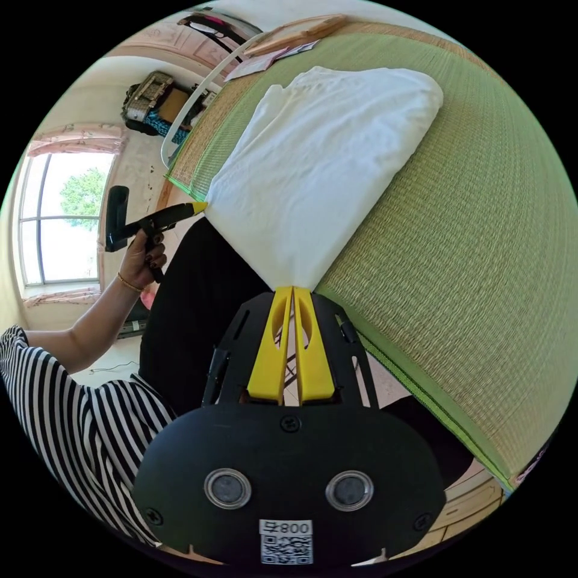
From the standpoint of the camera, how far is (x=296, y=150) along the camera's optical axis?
173mm

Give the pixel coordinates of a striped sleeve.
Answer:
(71, 398)

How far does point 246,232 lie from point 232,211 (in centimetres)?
5.2

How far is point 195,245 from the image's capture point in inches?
10.97

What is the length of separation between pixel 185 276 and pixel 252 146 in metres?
0.25

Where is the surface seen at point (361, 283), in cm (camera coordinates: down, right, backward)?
(-1.0, 6.4, -14.6)

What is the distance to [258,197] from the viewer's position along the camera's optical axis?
206 mm

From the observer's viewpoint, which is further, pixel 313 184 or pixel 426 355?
pixel 313 184

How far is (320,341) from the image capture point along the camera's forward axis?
0.266 feet

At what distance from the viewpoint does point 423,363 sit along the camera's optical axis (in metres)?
0.12

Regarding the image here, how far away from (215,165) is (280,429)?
1.489ft

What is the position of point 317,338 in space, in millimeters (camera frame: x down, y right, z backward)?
(22, 13, -82)

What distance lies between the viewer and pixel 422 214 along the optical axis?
0.374ft

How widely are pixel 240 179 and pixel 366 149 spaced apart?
189 mm

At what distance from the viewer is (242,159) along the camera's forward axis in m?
0.23

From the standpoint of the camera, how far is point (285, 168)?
0.602ft

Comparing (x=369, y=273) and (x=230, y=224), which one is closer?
(x=369, y=273)

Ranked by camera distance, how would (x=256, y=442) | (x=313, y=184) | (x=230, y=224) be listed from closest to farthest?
(x=256, y=442), (x=313, y=184), (x=230, y=224)
